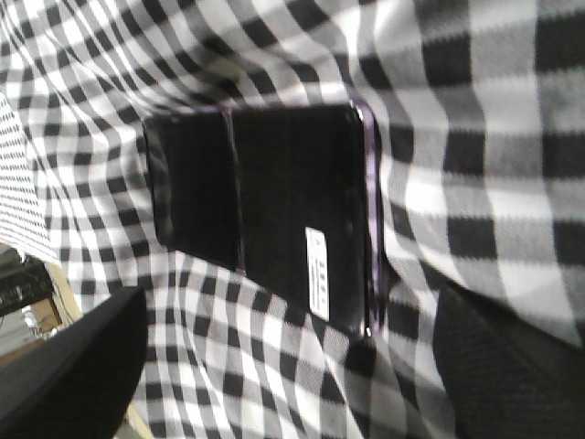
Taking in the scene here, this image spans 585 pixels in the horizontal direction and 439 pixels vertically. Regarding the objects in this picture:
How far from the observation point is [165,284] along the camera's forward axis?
262 millimetres

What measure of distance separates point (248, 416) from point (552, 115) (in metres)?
0.17

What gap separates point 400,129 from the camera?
11.1 cm

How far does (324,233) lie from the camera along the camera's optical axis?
147 millimetres

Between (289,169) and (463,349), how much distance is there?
82mm

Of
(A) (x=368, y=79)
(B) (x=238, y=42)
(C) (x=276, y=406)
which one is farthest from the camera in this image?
(C) (x=276, y=406)

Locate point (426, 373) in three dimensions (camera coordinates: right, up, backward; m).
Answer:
(0.034, -0.043, -0.119)

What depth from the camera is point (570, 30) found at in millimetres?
72

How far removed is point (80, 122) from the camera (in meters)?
0.27

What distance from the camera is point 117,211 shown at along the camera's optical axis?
0.858ft

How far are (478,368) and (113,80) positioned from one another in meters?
0.20

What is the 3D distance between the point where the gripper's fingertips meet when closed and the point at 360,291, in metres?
0.03

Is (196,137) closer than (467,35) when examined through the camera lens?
No

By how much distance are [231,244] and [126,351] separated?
111mm

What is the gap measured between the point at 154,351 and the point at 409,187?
184mm

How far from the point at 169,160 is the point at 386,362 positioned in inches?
5.50

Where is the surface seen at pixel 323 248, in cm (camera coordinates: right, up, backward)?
(1.0, -1.4, -15.0)

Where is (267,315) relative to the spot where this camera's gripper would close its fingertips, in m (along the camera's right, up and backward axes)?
(-0.011, -0.016, -0.071)

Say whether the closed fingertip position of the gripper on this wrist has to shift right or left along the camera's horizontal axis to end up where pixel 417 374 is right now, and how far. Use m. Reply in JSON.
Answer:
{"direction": "right", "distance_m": 0.034}

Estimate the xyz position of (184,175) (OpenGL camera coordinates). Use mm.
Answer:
(-52, 15, -216)

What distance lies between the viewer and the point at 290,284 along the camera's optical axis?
17.1cm

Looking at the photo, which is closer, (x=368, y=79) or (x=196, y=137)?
(x=368, y=79)

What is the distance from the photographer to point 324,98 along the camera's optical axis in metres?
0.14

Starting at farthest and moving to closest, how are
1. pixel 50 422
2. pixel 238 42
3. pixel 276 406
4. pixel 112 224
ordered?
pixel 112 224 → pixel 276 406 → pixel 238 42 → pixel 50 422

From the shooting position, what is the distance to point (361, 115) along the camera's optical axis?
0.12m

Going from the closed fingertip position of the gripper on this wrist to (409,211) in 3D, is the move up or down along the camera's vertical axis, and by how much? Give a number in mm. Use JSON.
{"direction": "up", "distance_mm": 29}

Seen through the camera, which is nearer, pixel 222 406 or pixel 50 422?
pixel 50 422
